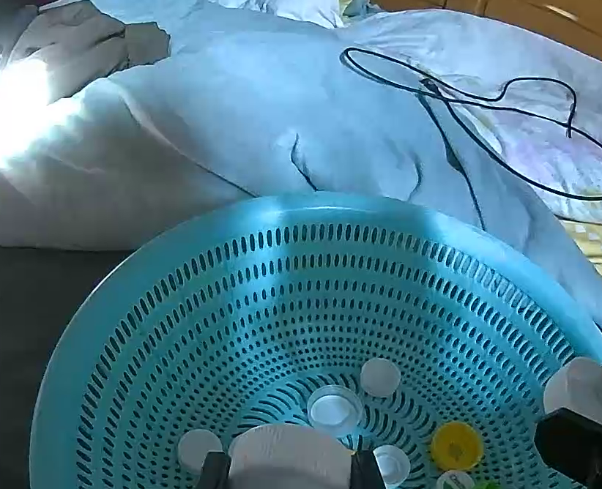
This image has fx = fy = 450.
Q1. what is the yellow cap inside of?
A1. the teal basket with holes

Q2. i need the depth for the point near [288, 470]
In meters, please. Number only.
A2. 0.093

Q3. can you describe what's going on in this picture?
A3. a round teal basket full of holes sits in front of some rumpled bedding, with a few bottle caps inside it. the gripper is at the bottom, with a white ridged cap between its dark jaws. a black cord trails across the bedding, and bright light comes in from the left.

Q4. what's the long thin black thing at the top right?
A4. it's a black cable or cord lying loosely over the bedding.

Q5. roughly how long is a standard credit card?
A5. it's about 8.6 centimeters long, or a bit under three and a half inches.

